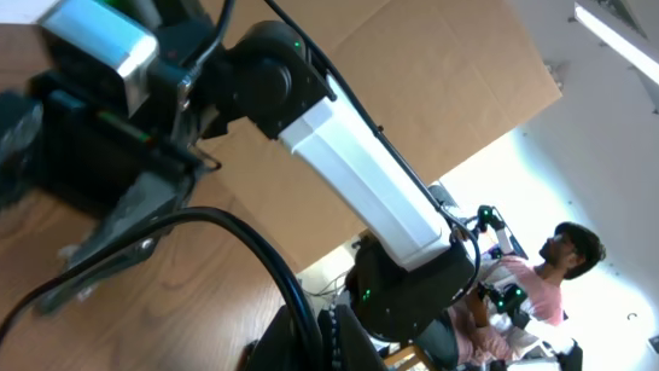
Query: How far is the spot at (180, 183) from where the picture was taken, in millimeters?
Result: 208
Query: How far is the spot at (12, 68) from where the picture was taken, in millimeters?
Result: 652
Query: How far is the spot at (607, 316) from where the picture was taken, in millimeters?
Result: 4169
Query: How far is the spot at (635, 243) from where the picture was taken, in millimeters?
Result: 3869
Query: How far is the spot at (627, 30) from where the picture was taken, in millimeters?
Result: 2800
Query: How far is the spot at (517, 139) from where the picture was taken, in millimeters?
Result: 3659
